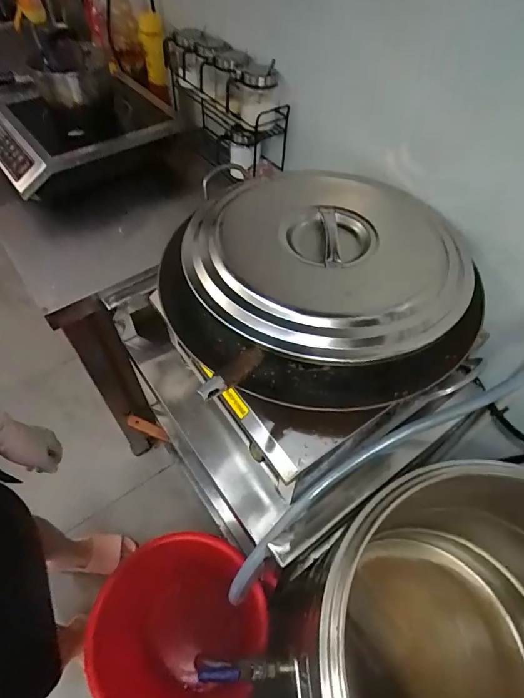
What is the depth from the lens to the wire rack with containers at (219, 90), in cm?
95.3
